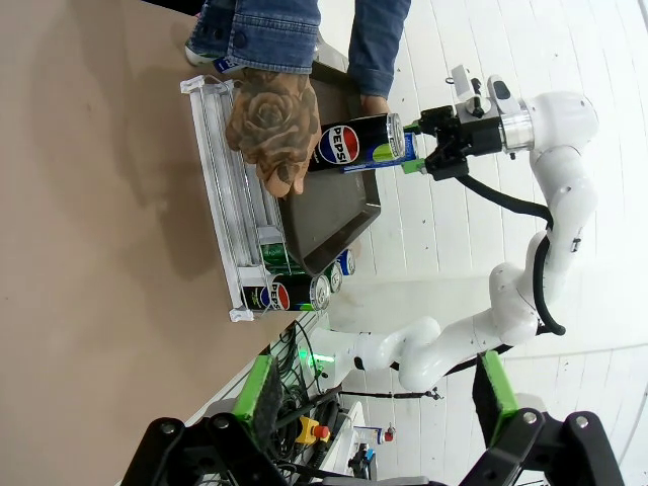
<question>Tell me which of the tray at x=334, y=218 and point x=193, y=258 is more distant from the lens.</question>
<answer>tray at x=334, y=218</answer>
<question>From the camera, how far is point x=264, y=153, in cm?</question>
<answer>34.7</answer>
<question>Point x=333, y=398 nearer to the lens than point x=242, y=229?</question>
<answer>Nope</answer>
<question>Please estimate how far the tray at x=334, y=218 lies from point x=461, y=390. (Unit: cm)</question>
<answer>186.2</answer>
